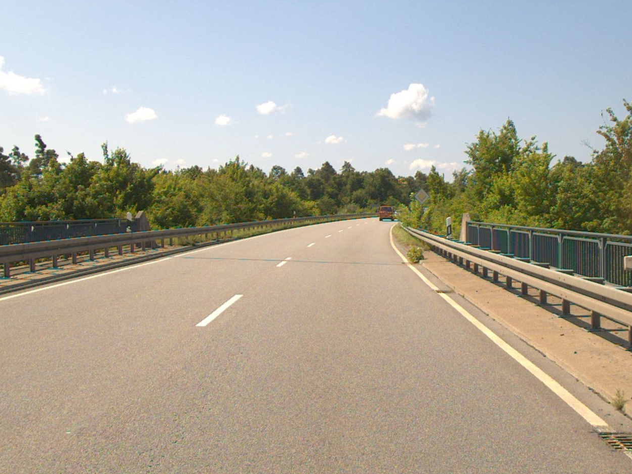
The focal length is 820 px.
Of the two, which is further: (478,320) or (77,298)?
(77,298)

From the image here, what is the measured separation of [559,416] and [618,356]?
2247 mm

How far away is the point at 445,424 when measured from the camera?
6.04 meters

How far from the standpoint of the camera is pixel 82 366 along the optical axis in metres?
8.02

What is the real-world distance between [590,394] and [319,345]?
344cm

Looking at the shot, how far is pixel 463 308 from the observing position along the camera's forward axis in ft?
43.1

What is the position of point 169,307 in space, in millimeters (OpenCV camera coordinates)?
(-2304, 1053, 13058)

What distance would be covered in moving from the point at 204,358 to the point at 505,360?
3.14 m

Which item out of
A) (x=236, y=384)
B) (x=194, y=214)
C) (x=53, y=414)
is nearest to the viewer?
(x=53, y=414)

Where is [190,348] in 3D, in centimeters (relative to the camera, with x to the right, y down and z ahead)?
(-139, 117, 913)

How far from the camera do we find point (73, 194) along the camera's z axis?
35563 millimetres

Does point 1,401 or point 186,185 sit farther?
point 186,185

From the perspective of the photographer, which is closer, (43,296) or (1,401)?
(1,401)

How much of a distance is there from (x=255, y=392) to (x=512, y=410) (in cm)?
214

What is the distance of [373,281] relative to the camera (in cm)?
1815

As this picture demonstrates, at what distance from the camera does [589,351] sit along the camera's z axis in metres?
8.56

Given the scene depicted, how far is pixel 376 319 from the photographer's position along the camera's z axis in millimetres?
11839

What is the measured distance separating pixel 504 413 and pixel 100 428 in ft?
9.98

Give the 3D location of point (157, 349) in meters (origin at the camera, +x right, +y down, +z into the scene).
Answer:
(-1.73, 1.17, 9.04)

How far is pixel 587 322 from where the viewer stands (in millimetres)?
10534

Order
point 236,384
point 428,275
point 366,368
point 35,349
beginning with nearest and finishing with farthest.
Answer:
point 236,384 < point 366,368 < point 35,349 < point 428,275

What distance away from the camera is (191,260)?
25.2m

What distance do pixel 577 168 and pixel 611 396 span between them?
2737 centimetres
